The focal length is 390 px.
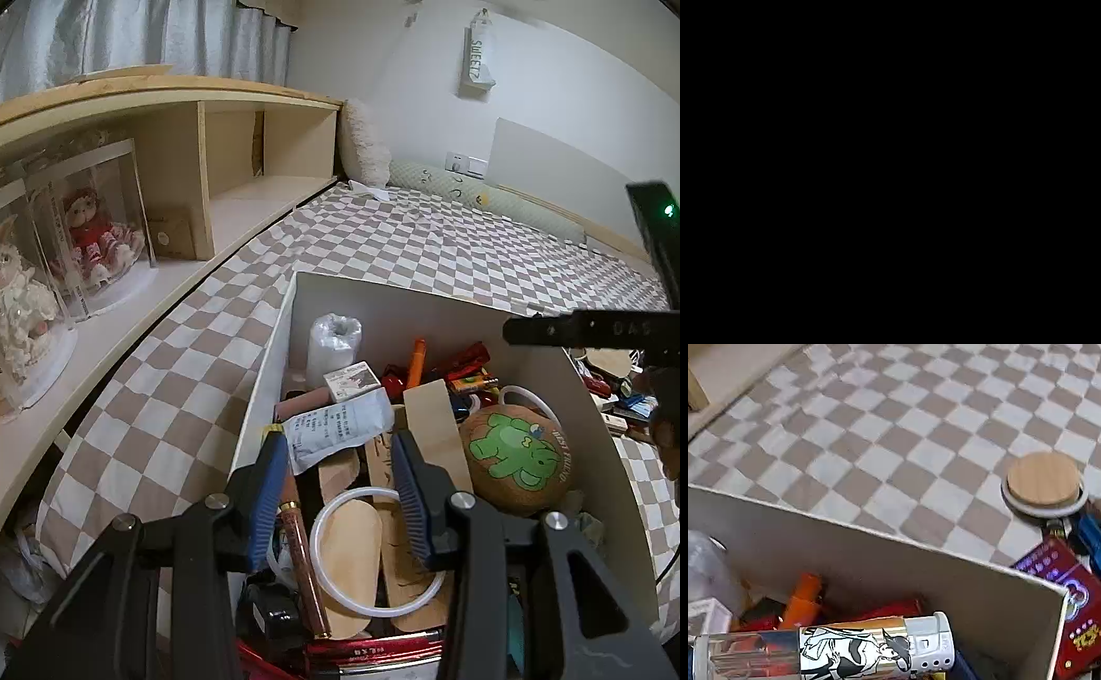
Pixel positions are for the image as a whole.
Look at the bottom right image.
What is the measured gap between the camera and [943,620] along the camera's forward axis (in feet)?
0.37

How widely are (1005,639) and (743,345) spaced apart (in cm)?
62.1

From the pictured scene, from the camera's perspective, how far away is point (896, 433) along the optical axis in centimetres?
40.7

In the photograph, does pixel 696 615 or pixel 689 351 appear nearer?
pixel 696 615

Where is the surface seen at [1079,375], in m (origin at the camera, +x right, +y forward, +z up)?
(0.253, 0.460, 0.184)

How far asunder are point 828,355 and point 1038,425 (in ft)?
1.01

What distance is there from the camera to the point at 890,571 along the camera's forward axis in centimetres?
19.2

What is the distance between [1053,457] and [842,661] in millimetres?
304

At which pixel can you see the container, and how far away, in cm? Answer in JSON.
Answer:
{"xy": [866, 540], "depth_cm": 18.2}

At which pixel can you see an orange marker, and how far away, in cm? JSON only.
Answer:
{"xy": [803, 594], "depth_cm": 21.6}

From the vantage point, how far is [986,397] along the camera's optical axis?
44.1cm

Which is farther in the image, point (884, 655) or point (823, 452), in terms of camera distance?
point (823, 452)

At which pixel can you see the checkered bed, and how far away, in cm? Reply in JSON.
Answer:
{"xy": [948, 367], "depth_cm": 48.7}

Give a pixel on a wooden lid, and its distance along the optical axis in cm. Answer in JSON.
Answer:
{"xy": [1042, 485], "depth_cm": 32.3}

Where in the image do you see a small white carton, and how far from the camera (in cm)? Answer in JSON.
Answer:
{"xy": [695, 623], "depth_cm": 20.8}

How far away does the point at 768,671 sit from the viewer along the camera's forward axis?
9.8cm

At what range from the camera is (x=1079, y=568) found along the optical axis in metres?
0.23

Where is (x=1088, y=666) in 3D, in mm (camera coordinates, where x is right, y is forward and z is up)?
(116, 195, -84)

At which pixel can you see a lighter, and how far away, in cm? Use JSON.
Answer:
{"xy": [822, 659], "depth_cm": 10.1}

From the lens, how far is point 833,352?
20.94 inches

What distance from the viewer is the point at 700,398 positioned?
436mm

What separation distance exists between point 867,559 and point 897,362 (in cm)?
38.5

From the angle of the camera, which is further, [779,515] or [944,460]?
[944,460]
